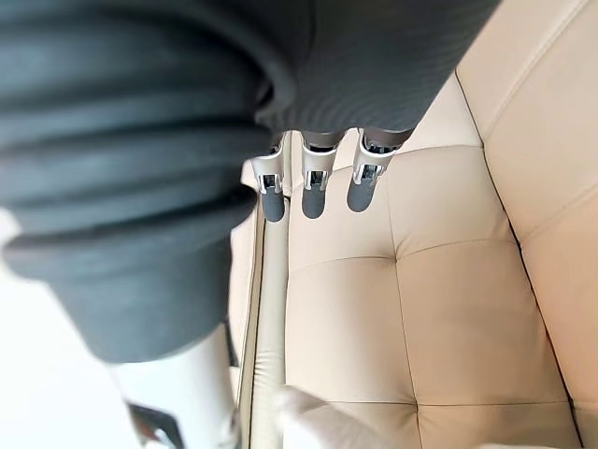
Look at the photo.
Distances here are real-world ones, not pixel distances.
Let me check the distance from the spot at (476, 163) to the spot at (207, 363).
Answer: That's roughly 560mm.
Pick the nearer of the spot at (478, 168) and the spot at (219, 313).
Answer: The spot at (219, 313) is closer.
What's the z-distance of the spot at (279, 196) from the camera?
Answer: It's 159mm away.
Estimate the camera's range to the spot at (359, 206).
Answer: Approximately 181mm.
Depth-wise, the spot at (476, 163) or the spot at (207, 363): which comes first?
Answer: The spot at (207, 363), by the look of it.
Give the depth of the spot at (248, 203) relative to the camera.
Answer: About 60mm from the camera.
